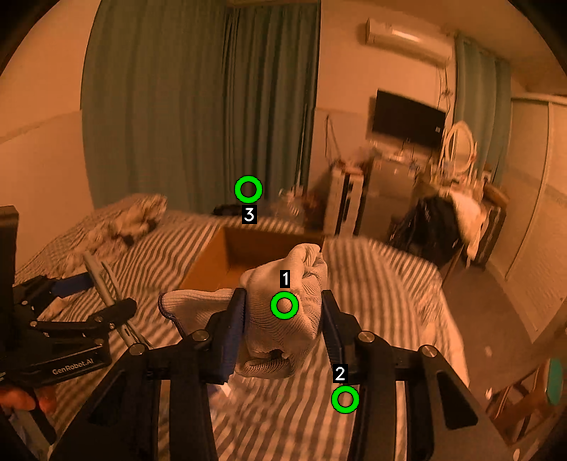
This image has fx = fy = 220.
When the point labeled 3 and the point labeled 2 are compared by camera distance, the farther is the point labeled 3.
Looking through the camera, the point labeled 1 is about 10.0 centimetres away.
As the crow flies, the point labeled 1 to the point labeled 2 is 23.6 centimetres.
